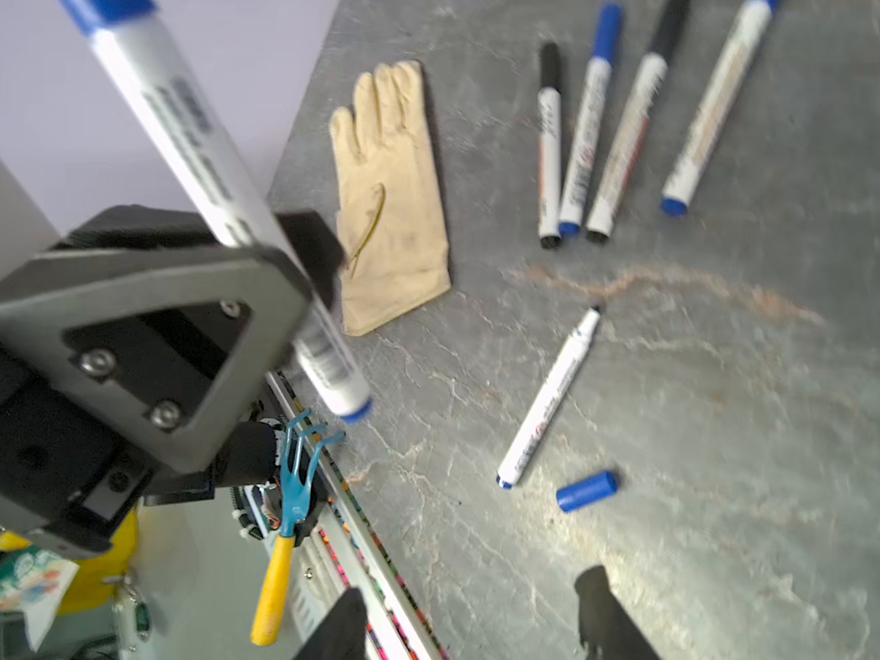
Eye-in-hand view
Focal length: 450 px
Which side of the cream fabric glove, left or right from the camera's view, can a gripper come in from sideways with no risk of bumping the blue pen cap at x=575, y=496?

Left

If the cream fabric glove were nudged slightly to the left in the image, would the gap between it and the black cap at x=663, y=41 in the photo shrink?

No

Would the blue pen cap at x=575, y=496 survive a crop that discards everything to the right of the gripper?

No

Where would the black cap at x=663, y=41 land, top or bottom, once the image is given a quarter-turn counterclockwise?

Top

